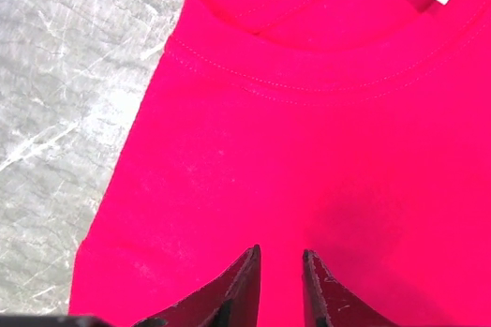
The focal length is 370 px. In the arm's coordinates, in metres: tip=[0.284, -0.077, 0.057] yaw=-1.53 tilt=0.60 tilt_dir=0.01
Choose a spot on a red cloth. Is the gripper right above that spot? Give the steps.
Red cloth: pixel (392, 131)
Where the gripper would land: (283, 223)
Gap right in the picture: about 0.053 m
Gap up in the picture: about 0.047 m
Picture right, in the arm's axes = (cos(yaw), sin(yaw)) = (cos(-1.53), sin(-1.53)) = (0.041, -0.999)
Picture up, in the arm's axes = (-sin(yaw), cos(yaw)) = (0.999, 0.041)
Move = gap right * picture right + gap up * picture up = 0.053 * (0.041, -0.999) + 0.047 * (0.999, 0.041) = (0.049, -0.051) m
Goal = tip + move = (0.284, -0.077) + (0.049, -0.051) = (0.333, -0.128) m
Length of the move = sqrt(0.049^2 + (-0.051)^2) = 0.071 m
Lined up (within 0.02 m)? 0.071 >= 0.02, so no
